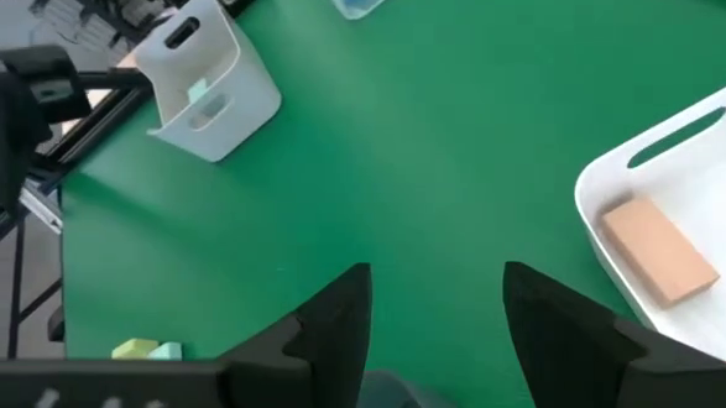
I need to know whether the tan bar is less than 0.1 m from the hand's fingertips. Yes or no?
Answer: No
